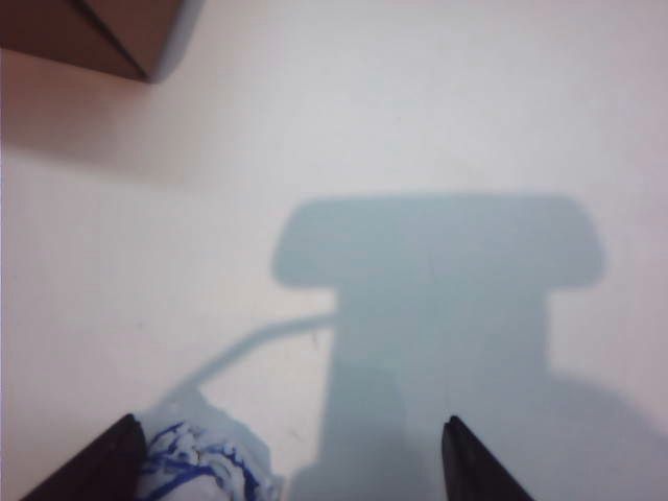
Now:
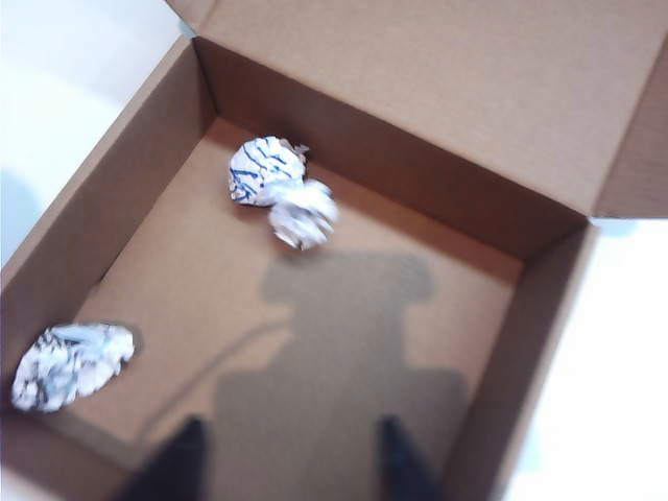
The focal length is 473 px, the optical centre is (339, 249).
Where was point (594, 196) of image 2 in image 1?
out of view
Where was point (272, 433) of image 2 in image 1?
out of view
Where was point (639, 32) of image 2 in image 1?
out of view
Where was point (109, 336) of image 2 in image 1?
out of view
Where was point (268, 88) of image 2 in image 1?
out of view
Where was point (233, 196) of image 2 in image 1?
out of view
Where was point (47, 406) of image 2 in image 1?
out of view
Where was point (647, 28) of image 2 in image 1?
out of view
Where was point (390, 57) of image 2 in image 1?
out of view
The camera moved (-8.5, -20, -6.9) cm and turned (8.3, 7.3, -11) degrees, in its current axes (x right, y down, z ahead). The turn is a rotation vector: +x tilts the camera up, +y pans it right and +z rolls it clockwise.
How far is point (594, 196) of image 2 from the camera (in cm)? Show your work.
Same point in image 1: out of view, so can't triangulate
Estimated depth ≈ 20.5 cm
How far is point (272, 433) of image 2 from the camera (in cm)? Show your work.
Same point in image 1: out of view, so can't triangulate
Estimated depth ≈ 22.6 cm
